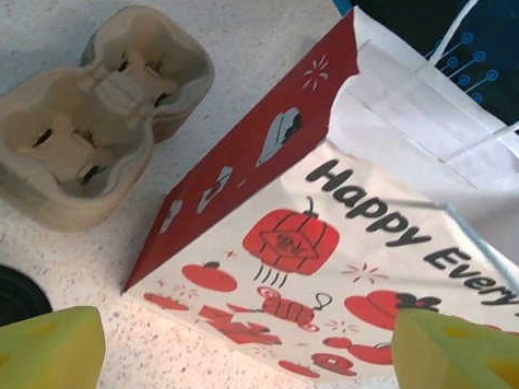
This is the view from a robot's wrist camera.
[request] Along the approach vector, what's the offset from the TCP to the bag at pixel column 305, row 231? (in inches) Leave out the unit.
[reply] 4.5
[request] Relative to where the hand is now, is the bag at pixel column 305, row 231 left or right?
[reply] right
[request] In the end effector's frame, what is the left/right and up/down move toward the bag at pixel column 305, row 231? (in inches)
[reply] right: 1.1 / down: 2.0
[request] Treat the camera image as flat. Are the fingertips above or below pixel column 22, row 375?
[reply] above
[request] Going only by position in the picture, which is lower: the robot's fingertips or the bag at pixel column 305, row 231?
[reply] the robot's fingertips
